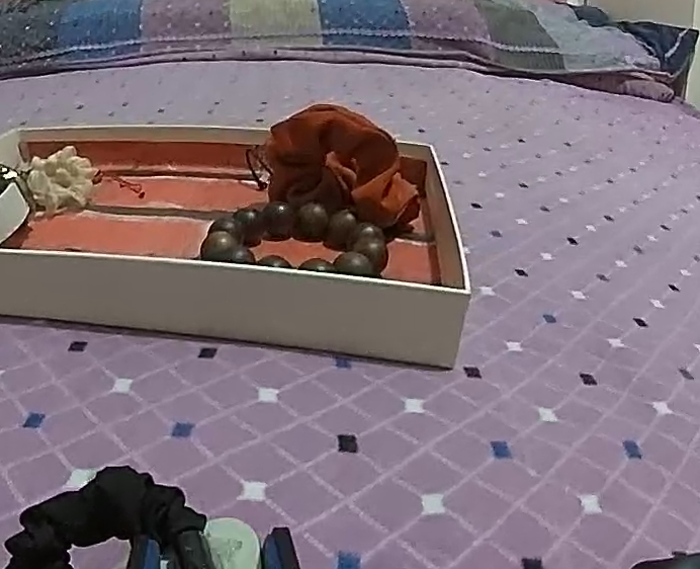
Question: the striped pillow at (205, 29) or the white jewelry tray at (145, 300) nearer to camera
Answer in a sentence.
Answer: That would be the white jewelry tray.

Question: the depth at the orange scrunchie at (336, 160)? No need to be exact. Answer in a sentence.
Answer: I'd say 347 millimeters.

Question: Quick one: depth of the spot at pixel (496, 391)? No need to be exact. Tell me briefly.
Answer: 237 millimeters from the camera.

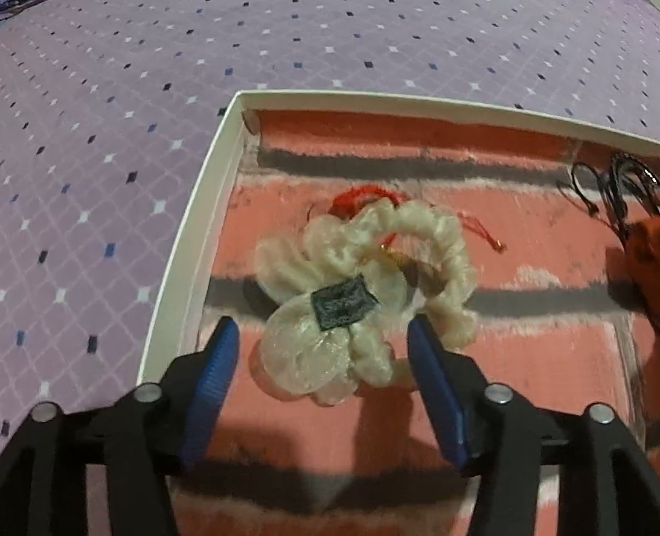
Question: the white tray at (211, 214) or the spot at pixel (598, 183) nearer to camera
Answer in a sentence.
Answer: That would be the white tray at (211, 214).

Question: the depth at the spot at pixel (275, 487)? No need to be exact. Answer in a sentence.
Answer: I'd say 118 millimeters.

Question: Quick one: depth of the spot at pixel (37, 338)? No need to be exact. Tell me briefly.
Answer: 143 millimeters from the camera.

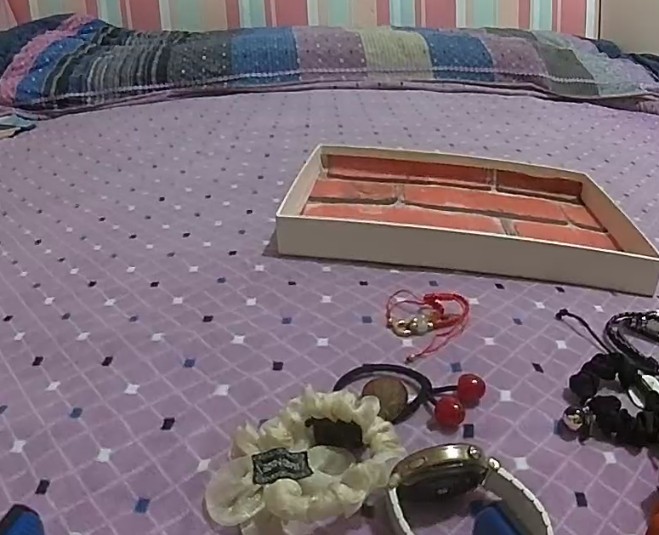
Question: the spot at pixel (610, 45) or the white-strapped watch at (459, 517) nearer to camera
Answer in a sentence.
Answer: That would be the white-strapped watch at (459, 517).

Question: the depth at the cream scrunchie at (306, 475)? No need to be exact. Answer in a sentence.
Answer: I'd say 217 millimeters.

Question: Quick one: depth of the spot at pixel (457, 84)? No need to be exact. Tell me briefly.
Answer: 1230 millimeters from the camera.

